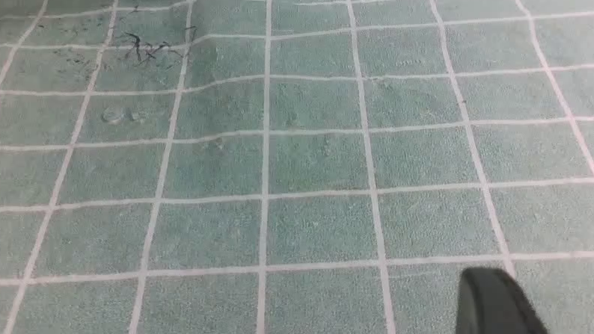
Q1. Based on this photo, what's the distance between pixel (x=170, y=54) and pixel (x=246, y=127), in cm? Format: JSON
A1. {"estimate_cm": 8.1}

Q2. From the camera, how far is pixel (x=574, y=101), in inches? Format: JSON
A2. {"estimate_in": 13.0}

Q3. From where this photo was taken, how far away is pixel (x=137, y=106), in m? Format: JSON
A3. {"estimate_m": 0.353}

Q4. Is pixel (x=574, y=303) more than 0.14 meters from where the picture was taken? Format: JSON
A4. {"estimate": true}

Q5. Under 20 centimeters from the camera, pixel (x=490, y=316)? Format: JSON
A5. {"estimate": true}

